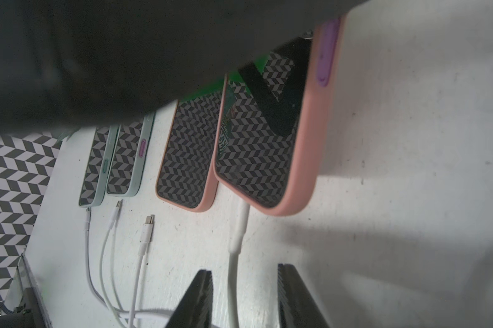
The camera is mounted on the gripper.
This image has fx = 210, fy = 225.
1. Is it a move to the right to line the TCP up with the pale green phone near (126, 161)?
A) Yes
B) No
B
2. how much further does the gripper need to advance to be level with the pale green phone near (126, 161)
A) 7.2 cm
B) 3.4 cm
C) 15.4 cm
C
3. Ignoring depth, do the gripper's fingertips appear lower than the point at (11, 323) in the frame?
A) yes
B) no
B
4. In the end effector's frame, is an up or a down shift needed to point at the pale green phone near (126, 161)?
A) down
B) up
A
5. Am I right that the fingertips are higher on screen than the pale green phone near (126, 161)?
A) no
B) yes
A
